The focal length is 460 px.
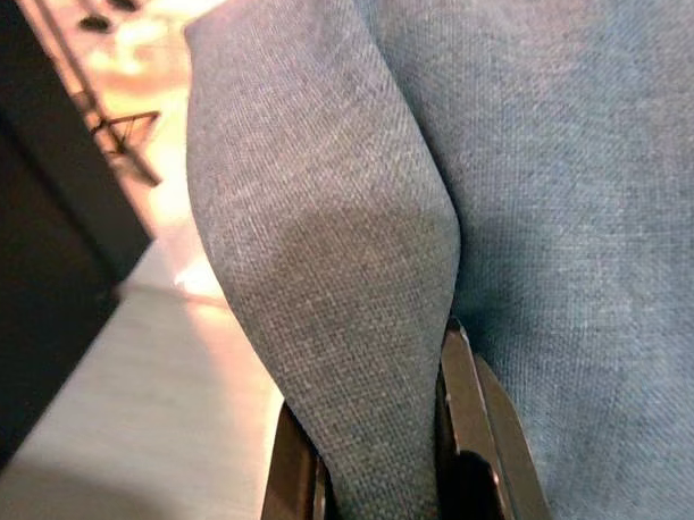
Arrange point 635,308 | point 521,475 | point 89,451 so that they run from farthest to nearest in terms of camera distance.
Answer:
1. point 89,451
2. point 635,308
3. point 521,475

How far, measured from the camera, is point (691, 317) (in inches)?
3.42

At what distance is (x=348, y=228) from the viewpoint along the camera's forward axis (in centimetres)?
7.7

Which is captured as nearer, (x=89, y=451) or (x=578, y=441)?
(x=578, y=441)

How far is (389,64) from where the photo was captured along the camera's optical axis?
0.324 ft

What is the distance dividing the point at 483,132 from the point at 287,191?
3.9 cm

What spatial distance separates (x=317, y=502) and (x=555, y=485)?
0.06m

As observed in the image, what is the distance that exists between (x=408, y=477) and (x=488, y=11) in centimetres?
8.8

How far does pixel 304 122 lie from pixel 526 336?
0.199ft

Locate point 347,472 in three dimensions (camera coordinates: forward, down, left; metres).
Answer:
(0.064, 0.030, 0.000)

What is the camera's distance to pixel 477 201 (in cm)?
8.8

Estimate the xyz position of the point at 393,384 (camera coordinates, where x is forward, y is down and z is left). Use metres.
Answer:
(0.067, 0.018, -0.007)

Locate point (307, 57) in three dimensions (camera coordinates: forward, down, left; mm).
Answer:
(101, -44, 9)

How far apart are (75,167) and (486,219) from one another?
1.00 metres

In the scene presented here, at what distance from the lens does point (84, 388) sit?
2.832ft

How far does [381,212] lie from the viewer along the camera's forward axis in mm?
79

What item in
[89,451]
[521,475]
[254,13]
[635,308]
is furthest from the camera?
[89,451]

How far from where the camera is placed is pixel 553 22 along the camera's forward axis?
93 mm

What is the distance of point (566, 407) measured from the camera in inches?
3.48

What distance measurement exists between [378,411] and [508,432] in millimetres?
19

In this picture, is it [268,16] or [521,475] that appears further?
[268,16]

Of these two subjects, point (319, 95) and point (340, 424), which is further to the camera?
point (319, 95)

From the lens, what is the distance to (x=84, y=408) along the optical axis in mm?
850
